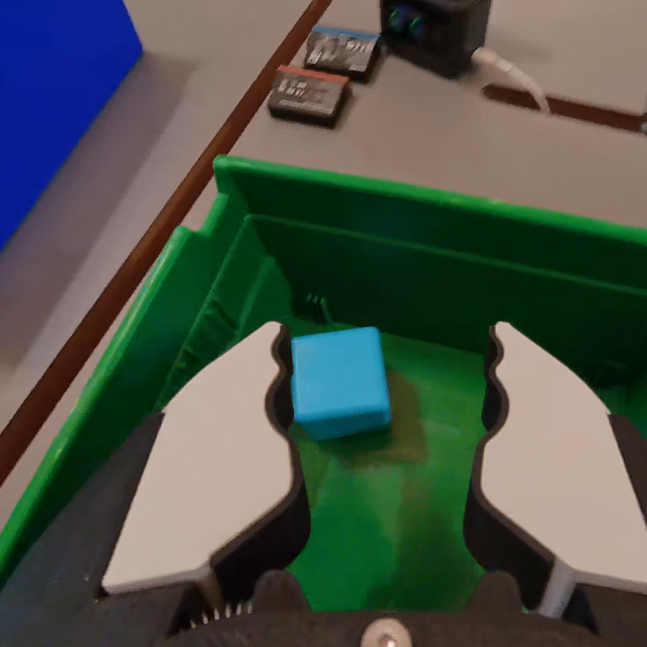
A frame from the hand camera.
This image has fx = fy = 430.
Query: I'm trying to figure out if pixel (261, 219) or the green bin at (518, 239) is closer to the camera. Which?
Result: The green bin at (518, 239)
